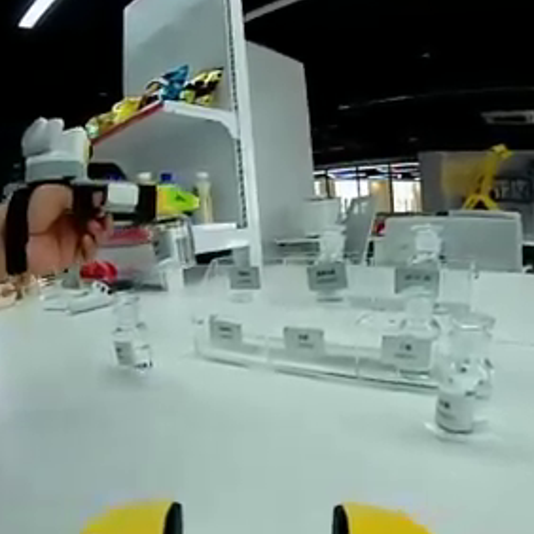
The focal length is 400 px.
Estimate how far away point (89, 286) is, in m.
1.076
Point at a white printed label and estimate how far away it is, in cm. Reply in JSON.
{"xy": [298, 339], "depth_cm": 43.3}
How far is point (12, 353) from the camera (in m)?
0.593
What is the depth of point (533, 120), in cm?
417.3
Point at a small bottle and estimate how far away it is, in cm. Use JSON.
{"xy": [129, 339], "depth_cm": 46.7}
